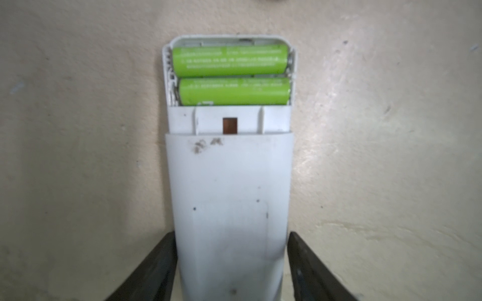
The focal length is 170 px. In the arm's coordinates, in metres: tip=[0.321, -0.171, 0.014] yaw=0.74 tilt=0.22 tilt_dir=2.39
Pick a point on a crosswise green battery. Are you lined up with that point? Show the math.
Crosswise green battery: at (199, 91)
Where the gripper would land: (230, 242)
Error right in the picture ≈ -0.011 m
Error up in the picture ≈ 0.075 m
Picture right, in the arm's axes = (cos(yaw), sin(yaw)) = (cos(0.74), sin(0.74)) = (0.738, 0.674)
Picture up, in the arm's axes = (-sin(yaw), cos(yaw)) = (-0.674, 0.738)
Move = error right × picture right + error up × picture up = -0.011 × (0.738, 0.674) + 0.075 × (-0.674, 0.738) = (-0.059, 0.048) m
Goal = tip + move = (0.321, -0.171) + (-0.059, 0.048) = (0.262, -0.123) m
Length of the move = √((-0.059)² + 0.048²) = 0.076 m
Lined up (within 0.02 m)? 0.076 ≥ 0.02, so no
